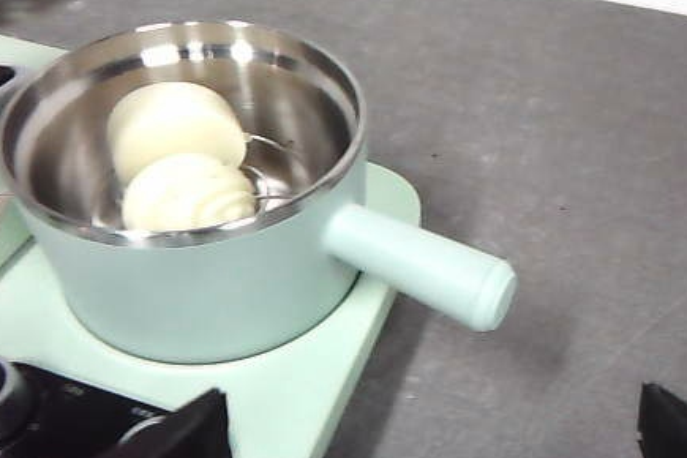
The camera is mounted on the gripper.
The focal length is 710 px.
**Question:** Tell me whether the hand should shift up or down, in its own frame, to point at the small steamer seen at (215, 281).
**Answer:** down

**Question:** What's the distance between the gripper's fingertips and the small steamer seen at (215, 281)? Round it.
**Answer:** 0.19 meters

